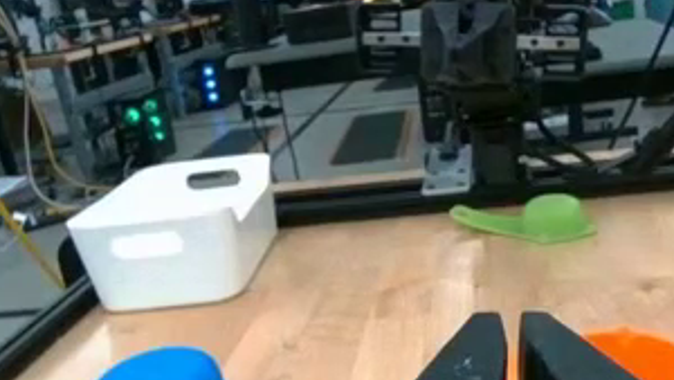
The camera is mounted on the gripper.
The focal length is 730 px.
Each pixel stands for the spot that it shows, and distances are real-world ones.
As the crow flies, pixel [284, 55] to pixel [560, 230] is 66.7 centimetres.
The nearer to the camera, of pixel [560, 230] and pixel [82, 140], is pixel [560, 230].
The depth at pixel [243, 84] is 124.4 centimetres.
Pixel [600, 279] appears at a camera distance of 53.4 centimetres.
For pixel [284, 55] versus pixel [32, 140], closer to the camera is pixel [284, 55].
The direct distance between pixel [333, 207] and pixel [32, 140] works out to 437.3 centimetres.
